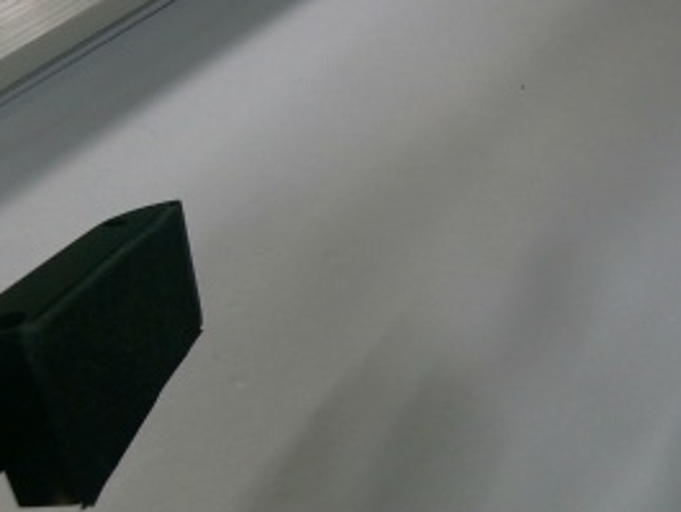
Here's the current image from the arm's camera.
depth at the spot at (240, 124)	7.7 inches.
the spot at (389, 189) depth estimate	6.8 inches.
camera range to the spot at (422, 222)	6.5 inches.
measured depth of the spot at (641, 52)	7.4 inches.
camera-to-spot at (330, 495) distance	5.1 inches.
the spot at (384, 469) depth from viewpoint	5.2 inches.
